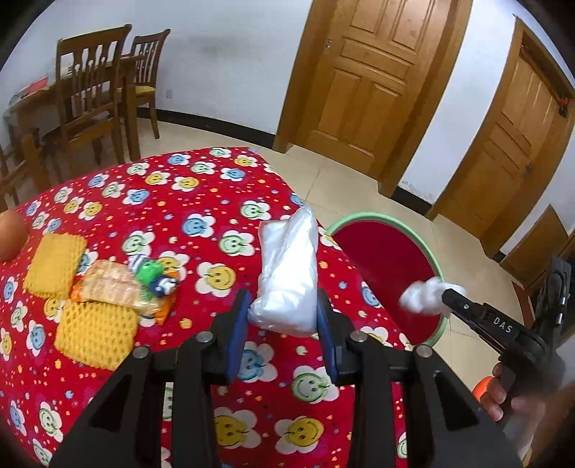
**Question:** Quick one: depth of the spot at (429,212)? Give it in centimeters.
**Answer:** about 146.5 centimeters

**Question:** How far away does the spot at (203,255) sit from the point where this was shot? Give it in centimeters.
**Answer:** about 20.8 centimeters

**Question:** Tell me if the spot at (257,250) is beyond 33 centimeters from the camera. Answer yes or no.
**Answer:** no

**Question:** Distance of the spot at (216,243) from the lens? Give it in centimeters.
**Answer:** about 22.2 centimeters

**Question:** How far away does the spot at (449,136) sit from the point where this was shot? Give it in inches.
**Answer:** about 41.7 inches

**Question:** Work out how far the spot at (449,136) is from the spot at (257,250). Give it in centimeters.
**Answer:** about 156.7 centimeters

